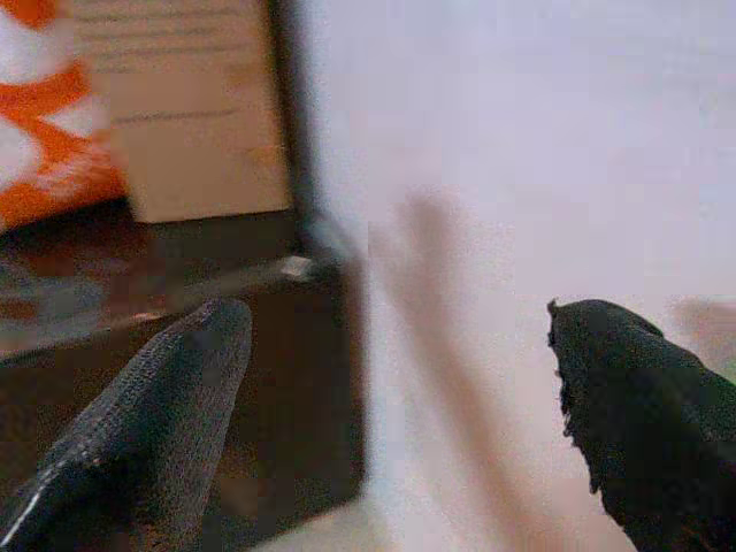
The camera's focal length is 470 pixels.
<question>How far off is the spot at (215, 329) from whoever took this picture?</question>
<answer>0.08 m</answer>
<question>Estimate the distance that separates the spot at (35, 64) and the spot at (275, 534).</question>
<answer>0.77 m</answer>
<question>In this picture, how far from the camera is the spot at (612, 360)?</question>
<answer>0.08 m</answer>
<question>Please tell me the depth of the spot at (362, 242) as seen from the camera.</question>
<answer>0.49 m</answer>
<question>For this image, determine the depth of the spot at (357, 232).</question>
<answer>0.49 m</answer>
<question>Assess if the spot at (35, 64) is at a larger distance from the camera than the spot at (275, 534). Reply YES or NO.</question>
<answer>NO</answer>
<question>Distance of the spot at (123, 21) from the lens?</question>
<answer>0.46 m</answer>
